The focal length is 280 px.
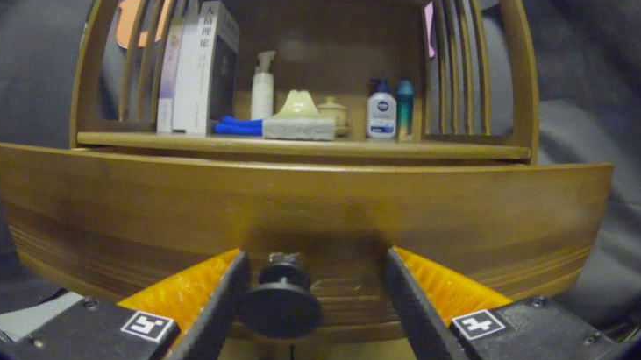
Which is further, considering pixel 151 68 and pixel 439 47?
pixel 439 47

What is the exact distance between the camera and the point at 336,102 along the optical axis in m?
0.59

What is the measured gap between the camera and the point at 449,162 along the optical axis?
0.27 metres

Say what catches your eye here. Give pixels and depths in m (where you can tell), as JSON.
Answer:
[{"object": "grey sponge", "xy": [299, 129], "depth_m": 0.275}, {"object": "white pump bottle", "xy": [264, 85], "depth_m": 0.529}, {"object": "wooden cabinet", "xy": [309, 88]}, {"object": "drawer stand books", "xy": [199, 66], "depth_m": 0.406}]

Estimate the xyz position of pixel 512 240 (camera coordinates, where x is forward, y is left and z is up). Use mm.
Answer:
(159, -133, -54)

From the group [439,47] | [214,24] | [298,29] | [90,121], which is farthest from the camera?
[298,29]

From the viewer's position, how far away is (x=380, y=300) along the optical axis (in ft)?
0.53

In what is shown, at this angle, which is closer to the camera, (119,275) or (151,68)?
(119,275)

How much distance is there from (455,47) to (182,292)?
54.9cm

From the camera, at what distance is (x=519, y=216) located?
15.5 centimetres

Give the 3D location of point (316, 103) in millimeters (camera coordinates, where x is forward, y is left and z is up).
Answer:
(591, 7, 188)

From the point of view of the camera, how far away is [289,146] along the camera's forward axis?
0.807 feet

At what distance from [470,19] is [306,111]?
1.274 ft

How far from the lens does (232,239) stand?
14.8 centimetres

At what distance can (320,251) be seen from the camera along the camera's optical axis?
15.1 cm

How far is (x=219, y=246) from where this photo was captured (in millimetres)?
149

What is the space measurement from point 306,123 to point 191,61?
0.29m

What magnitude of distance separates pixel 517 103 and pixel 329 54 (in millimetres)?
428
